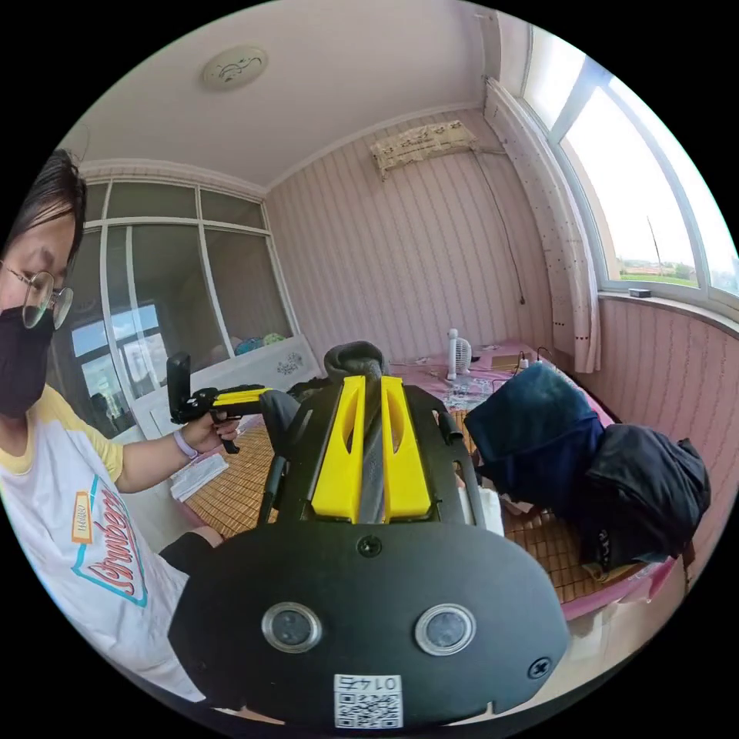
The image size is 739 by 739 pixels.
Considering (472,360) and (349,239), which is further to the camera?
(349,239)

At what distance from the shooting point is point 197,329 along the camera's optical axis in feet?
4.907

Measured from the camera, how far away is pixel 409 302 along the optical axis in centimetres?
201.9

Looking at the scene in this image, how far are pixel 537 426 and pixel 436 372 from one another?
1.144 m

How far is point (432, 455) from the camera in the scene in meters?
0.072

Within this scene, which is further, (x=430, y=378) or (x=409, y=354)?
(x=409, y=354)

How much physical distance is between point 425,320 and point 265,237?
214.2 cm

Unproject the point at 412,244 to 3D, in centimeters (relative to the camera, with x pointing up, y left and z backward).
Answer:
(126.6, -40.6, -180.4)

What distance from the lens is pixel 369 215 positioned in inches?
70.87

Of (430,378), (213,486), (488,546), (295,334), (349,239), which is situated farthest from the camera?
(295,334)

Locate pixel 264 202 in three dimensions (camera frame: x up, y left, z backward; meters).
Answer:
(2.222, 1.345, -1.997)

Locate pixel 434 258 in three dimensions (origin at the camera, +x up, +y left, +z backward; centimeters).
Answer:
(111.8, -60.3, -179.3)

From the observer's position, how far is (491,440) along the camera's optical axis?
50.1cm

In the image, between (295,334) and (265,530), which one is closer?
(265,530)

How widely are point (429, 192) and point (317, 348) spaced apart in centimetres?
207.1

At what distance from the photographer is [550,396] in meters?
0.418

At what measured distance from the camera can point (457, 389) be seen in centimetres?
119.4

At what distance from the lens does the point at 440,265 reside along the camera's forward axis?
1.799 metres

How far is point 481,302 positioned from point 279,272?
2.251 meters

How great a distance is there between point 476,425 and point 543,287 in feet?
6.321

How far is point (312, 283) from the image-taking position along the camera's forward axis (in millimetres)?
2234

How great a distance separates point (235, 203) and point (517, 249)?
9.799ft

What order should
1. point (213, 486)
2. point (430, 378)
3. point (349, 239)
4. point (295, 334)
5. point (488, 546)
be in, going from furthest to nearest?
point (295, 334) > point (349, 239) > point (430, 378) > point (213, 486) > point (488, 546)
